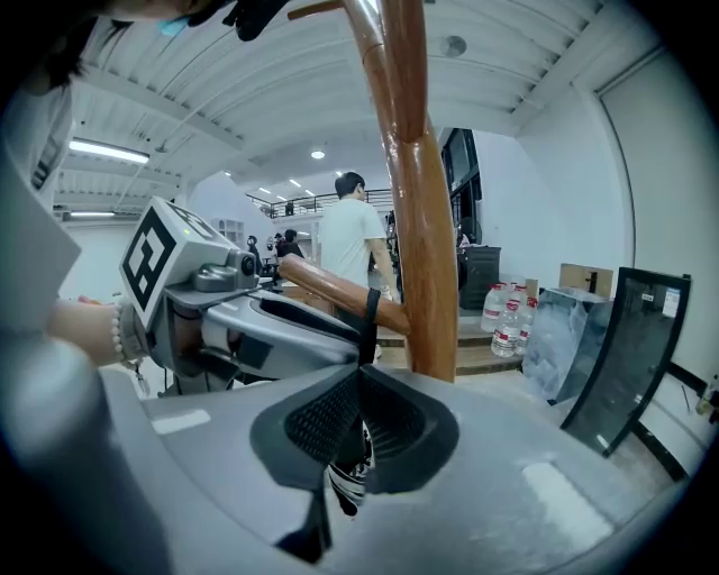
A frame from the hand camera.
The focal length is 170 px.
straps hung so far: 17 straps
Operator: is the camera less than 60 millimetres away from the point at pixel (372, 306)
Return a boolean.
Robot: false
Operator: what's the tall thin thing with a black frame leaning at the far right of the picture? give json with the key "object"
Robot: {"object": "dark glass panel with a black frame"}
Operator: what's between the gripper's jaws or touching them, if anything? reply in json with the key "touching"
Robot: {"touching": "black strap"}
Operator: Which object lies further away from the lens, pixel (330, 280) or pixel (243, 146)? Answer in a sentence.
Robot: Pixel (243, 146), it's more distant.
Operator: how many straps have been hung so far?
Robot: 17 straps
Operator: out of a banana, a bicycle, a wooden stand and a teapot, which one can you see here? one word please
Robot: stand
